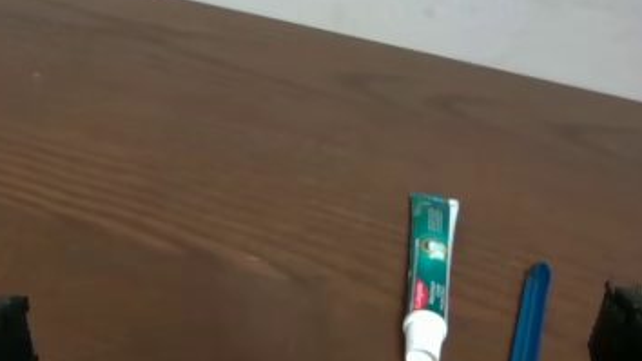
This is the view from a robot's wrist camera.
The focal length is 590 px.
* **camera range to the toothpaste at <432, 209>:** 372mm
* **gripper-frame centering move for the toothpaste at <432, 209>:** Right 82mm and down 145mm
